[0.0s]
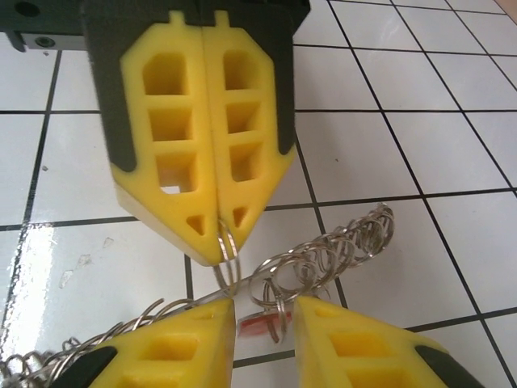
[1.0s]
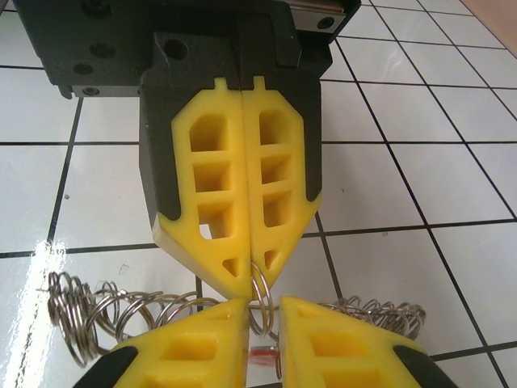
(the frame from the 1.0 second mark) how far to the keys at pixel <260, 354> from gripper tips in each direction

1 millimetre to the left, 107 millimetres down, 68 millimetres forward

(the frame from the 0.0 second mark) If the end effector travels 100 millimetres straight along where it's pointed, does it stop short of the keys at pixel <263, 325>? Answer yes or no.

no

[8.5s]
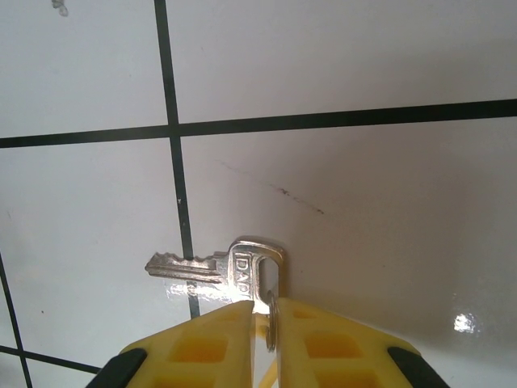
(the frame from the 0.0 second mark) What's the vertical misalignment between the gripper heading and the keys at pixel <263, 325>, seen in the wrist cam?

86 millimetres down

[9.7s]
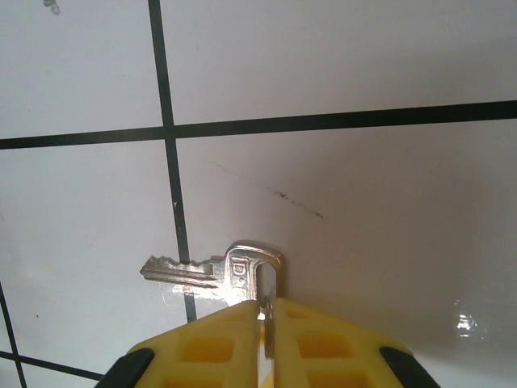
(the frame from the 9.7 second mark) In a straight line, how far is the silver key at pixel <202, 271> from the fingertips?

roughly 27 millimetres

